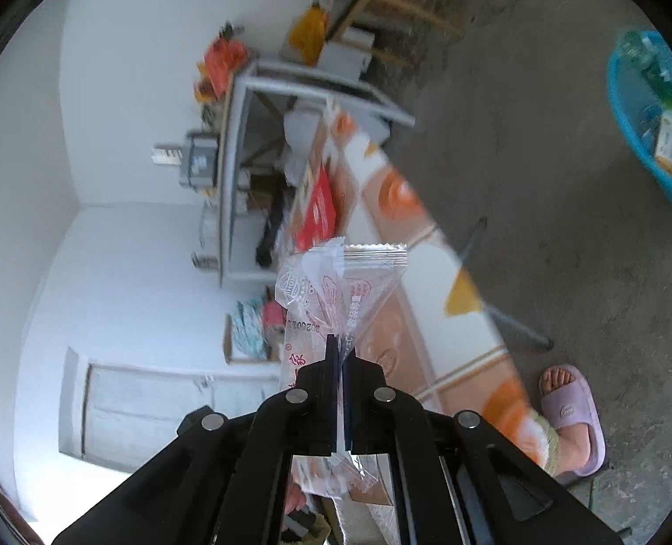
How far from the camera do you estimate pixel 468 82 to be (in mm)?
647

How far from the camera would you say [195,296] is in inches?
78.41

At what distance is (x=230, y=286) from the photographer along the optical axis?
2.119 m

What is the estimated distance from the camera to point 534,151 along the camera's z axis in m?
0.468

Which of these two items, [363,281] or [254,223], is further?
[254,223]

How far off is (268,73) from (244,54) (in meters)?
0.737

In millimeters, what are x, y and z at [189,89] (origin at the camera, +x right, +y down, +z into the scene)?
(-1188, -1499, 1590)

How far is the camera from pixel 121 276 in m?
1.861

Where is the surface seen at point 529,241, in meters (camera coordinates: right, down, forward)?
(0.446, -0.074, 0.506)

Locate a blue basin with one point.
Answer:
(648, 118)

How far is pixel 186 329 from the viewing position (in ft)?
6.036

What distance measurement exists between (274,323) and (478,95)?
0.867 meters

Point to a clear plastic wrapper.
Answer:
(340, 286)

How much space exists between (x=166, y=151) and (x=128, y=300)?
1492 mm

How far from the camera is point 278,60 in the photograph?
1.605 metres

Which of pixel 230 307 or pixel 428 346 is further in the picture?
pixel 230 307

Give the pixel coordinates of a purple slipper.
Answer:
(568,408)

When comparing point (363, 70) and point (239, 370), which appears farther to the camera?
point (239, 370)

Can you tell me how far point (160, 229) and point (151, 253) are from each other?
0.309m

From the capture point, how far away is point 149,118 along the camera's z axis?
1.662 meters
